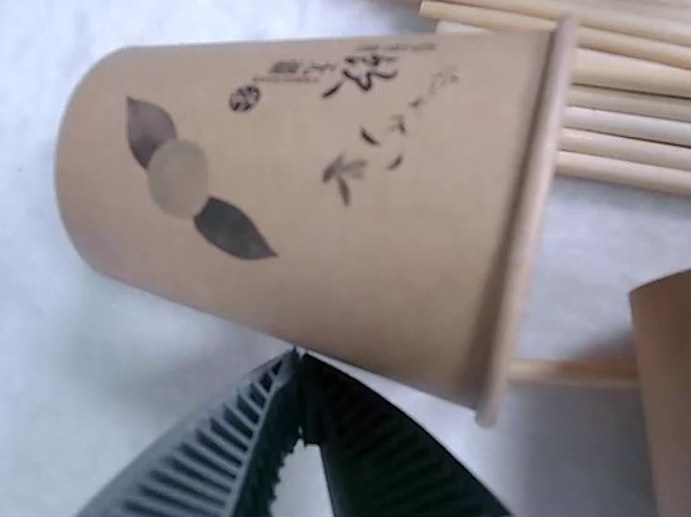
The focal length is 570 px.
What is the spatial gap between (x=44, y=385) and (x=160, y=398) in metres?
0.03

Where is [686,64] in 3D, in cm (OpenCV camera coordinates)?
(8.0, -4.6, 13.7)

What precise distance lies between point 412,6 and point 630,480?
122mm

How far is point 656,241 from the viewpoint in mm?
135

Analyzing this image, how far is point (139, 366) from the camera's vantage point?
5.38 inches

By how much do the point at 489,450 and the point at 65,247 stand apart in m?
0.11

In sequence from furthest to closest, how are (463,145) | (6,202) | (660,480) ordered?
(6,202)
(660,480)
(463,145)

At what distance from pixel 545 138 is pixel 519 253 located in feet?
0.05

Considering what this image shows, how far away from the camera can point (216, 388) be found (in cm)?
13.6

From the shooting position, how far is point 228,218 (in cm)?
9.4

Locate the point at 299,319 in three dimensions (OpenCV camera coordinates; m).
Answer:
(-0.008, 0.010, 0.096)

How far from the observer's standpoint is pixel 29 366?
5.43 inches

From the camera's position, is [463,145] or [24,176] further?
[24,176]

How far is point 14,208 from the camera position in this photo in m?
0.14

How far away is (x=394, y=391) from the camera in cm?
13.5

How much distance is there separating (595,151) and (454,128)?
0.230 feet

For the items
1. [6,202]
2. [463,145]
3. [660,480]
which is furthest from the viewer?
[6,202]

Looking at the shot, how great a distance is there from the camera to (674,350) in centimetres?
10.6

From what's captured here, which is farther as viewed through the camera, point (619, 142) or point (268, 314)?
point (619, 142)

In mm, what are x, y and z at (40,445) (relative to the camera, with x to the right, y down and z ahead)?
(-75, 46, 136)

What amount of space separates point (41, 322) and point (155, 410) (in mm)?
36

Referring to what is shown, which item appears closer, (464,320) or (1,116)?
(464,320)

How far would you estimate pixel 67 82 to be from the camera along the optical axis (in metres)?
0.14
